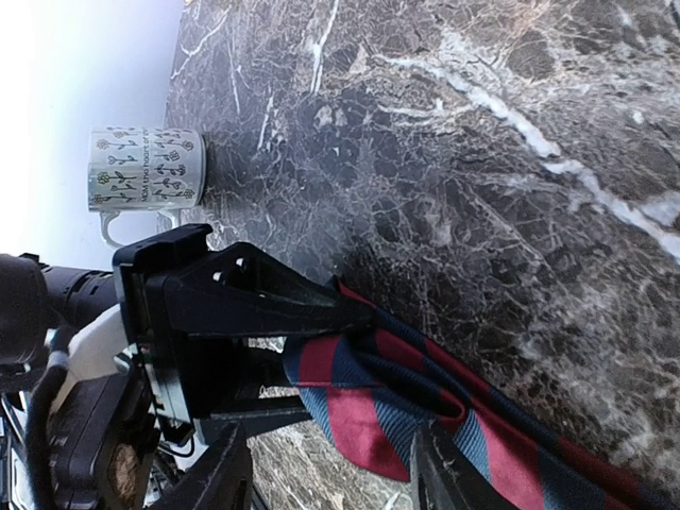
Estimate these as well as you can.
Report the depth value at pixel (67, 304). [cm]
It's 15.4 centimeters away.
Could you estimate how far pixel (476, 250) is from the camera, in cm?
11.4 centimeters or so.
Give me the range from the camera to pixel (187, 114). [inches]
It's roughly 16.4 inches from the lens.
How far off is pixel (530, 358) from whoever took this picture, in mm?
Looks like 98 millimeters.
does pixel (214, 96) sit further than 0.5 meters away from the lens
no
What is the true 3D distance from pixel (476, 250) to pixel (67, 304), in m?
Just about 0.191 meters.
